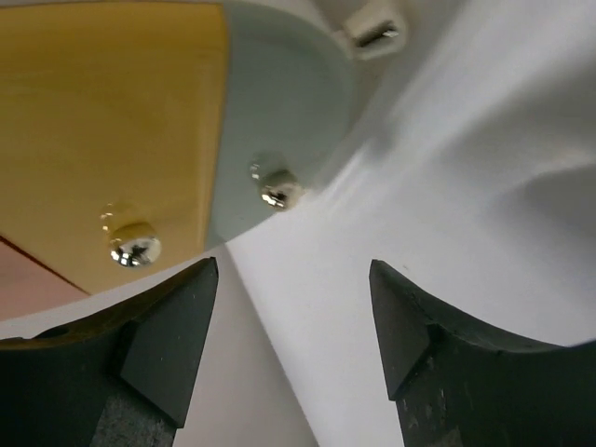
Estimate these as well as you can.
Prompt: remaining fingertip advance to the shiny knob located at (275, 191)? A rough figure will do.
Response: Only counting the approach direction, the shiny knob located at (275, 191) is forward of the fingertip plane by 5 cm.

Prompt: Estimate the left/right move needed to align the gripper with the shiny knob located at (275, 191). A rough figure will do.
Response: The side offset from the fingertips to the shiny knob located at (275, 191) works out to 1 cm to the left.

